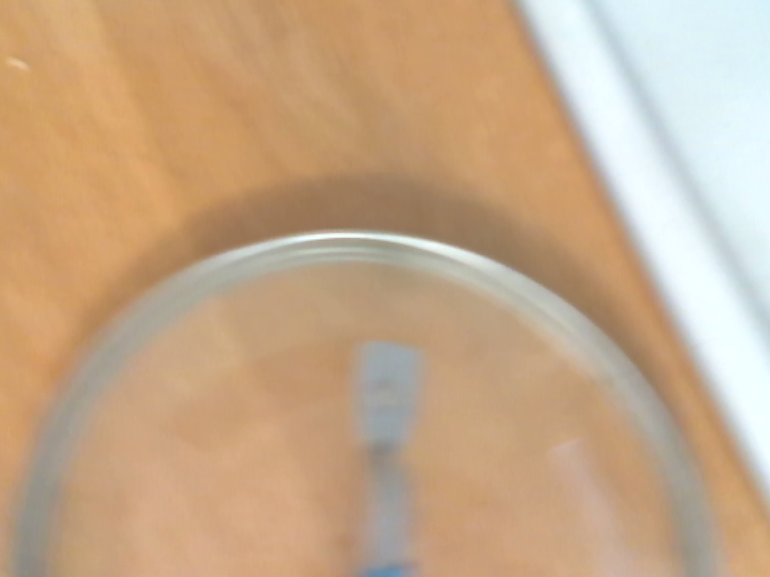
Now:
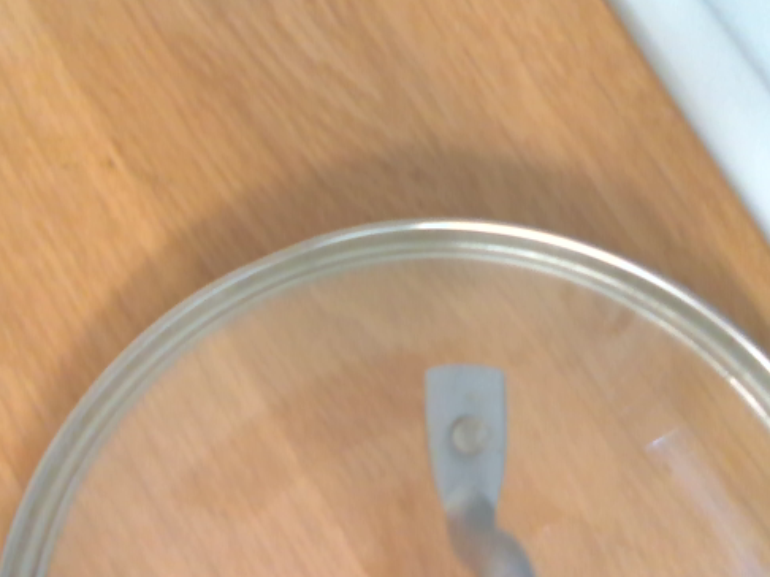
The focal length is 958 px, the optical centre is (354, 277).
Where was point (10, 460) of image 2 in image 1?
[45, 373]
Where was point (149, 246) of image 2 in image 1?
[170, 224]
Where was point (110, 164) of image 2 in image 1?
[149, 157]
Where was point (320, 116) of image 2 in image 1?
[316, 142]
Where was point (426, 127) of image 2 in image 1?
[397, 161]
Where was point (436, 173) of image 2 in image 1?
[399, 198]
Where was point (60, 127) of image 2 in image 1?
[115, 124]
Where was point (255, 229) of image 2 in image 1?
[254, 222]
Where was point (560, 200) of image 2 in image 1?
[492, 232]
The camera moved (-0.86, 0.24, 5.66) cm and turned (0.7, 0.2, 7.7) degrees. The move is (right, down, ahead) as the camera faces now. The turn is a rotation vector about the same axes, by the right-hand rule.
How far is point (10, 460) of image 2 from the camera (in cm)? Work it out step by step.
Same point in image 1: (45, 373)
Lens distortion: small
Without the rotation = (45, 373) rotated by (-0.7, -0.2, -7.7) degrees = (57, 426)
Disparity in x = 57 - 10 = 47 px
Pixels from centre = 57 - 354 = -297 px
Depth = (focal length * move right - pixels from centre * move ahead) / disparity = (958 * (-0.86) - (-297) * 5.66) / 47 = (-823.88 - (-1681.02)) / 47 = 857.14 / 47 = 18.2 cm
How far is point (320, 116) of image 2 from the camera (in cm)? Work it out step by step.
Same point in image 1: (316, 142)
Lens distortion: small
Without the rotation = (316, 142) rotated by (-0.7, -0.2, -7.7) degrees = (296, 160)
Disparity in y = 160 - 116 = 44 px
Pixels from centre = 160 - 277 = -117 px
Depth = (focal length * move down - pixels from centre * move ahead) / disparity = (958 * 0.24 - (-117) * 5.66) / 44 = (229.92 - (-662.22)) / 44 = 892.14 / 44 = 20.3 cm
